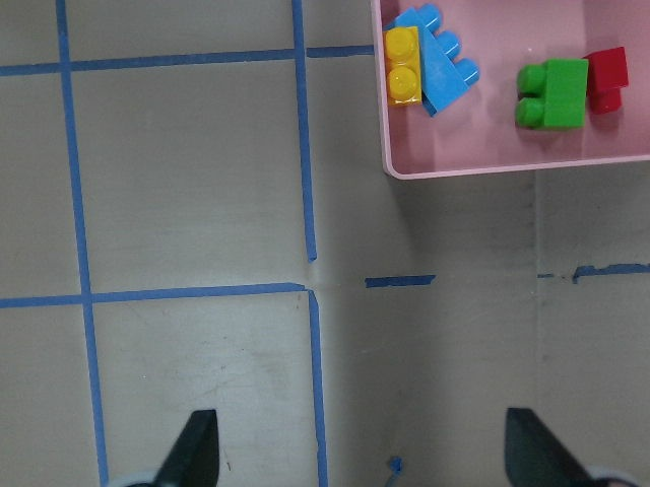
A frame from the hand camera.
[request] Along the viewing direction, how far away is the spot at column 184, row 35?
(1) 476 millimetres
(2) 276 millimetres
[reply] 1
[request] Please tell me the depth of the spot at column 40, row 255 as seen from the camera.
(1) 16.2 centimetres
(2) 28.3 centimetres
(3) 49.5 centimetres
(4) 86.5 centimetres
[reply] 3
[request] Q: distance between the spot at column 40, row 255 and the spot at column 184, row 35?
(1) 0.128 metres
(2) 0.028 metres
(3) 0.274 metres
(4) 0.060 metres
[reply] 3
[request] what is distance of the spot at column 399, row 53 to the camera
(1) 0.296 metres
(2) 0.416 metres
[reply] 2
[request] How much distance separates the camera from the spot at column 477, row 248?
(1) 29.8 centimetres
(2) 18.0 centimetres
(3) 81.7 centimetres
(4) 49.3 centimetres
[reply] 4
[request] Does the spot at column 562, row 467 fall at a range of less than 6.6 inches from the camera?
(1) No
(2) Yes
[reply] 2
